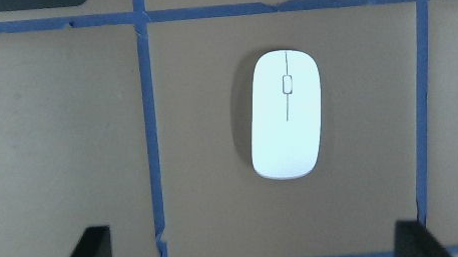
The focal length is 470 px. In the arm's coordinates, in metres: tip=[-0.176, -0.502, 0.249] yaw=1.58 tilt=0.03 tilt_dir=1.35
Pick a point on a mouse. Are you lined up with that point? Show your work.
Mouse: pixel (286, 88)
Where the gripper would land: (222, 98)
Error right in the image ≈ 0.053 m
Error up in the image ≈ 0.012 m
Image right, in the arm's axes = (cos(yaw), sin(yaw)) = (cos(1.58), sin(1.58)) = (-0.009, 1.000)
Image up, in the arm's axes = (-sin(yaw), cos(yaw)) = (-1.000, -0.009)
Move = error right × image right + error up × image up = 0.053 × (-0.009, 1.000) + 0.012 × (-1.000, -0.009) = (-0.012, 0.053) m
Target = tip + move = (-0.176, -0.502) + (-0.012, 0.053) = (-0.188, -0.449) m
Distance to move = √((-0.012)² + 0.053²) = 0.054 m
Lined up (within 0.02 m)? 0.054 ≥ 0.02, so no
